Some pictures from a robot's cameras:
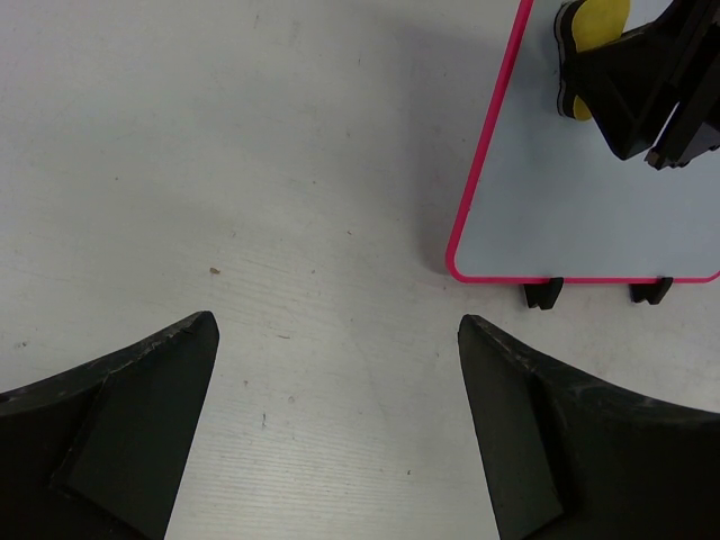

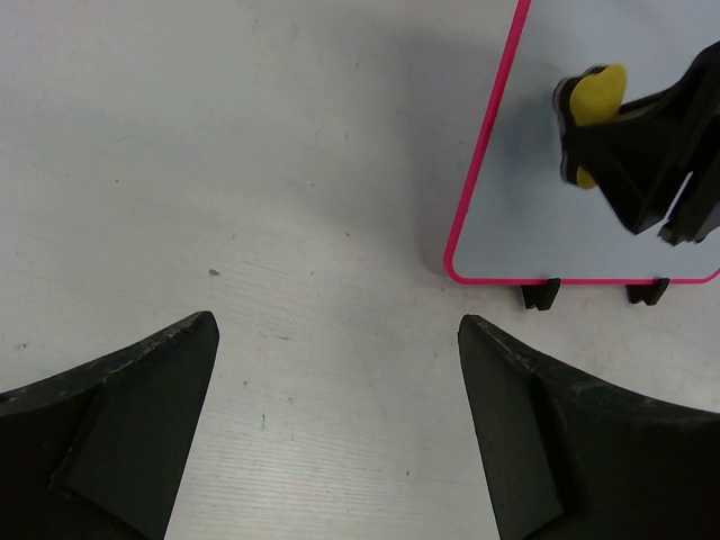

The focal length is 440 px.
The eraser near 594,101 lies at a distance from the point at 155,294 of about 30 cm.
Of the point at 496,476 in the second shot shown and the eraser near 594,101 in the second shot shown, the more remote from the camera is the eraser near 594,101 in the second shot shown.
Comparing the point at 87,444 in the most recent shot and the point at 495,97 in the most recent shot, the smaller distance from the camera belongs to the point at 87,444 in the most recent shot.
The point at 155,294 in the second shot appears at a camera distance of 29 cm.
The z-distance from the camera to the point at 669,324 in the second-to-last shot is 47 cm.
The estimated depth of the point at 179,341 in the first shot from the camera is 12 cm.
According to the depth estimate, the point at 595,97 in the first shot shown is 26 cm from the camera.
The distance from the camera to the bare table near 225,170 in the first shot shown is 32 cm.
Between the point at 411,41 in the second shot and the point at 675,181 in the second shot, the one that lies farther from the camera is the point at 411,41 in the second shot.
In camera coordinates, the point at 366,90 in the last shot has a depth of 37 cm.
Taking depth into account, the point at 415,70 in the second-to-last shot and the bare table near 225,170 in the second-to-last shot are 20 cm apart.
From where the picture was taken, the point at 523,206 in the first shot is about 33 cm away.
